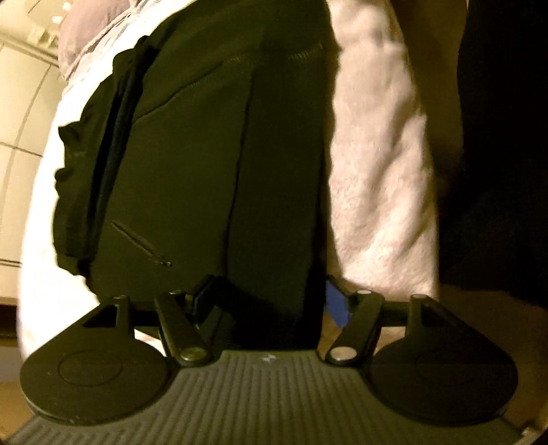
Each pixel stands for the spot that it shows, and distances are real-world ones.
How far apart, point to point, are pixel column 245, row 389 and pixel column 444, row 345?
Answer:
Approximately 5.5 cm.
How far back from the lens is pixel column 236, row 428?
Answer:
Approximately 3.8 cm.
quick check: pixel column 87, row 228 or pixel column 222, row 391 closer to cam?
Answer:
Pixel column 222, row 391.
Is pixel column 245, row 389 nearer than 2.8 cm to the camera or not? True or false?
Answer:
False.
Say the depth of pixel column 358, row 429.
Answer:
Approximately 3.6 cm.
